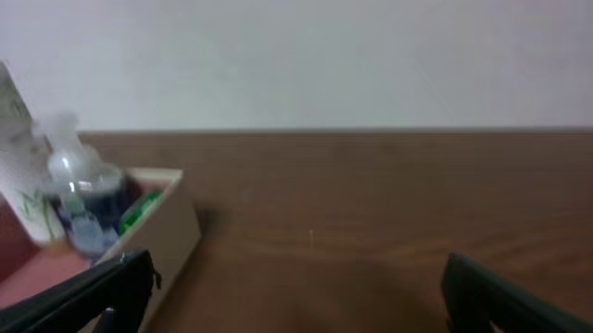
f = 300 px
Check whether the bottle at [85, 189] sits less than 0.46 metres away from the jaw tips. yes
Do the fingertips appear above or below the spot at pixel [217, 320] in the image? above
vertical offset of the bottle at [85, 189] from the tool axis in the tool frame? down 0.069 metres
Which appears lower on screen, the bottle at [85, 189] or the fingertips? the fingertips
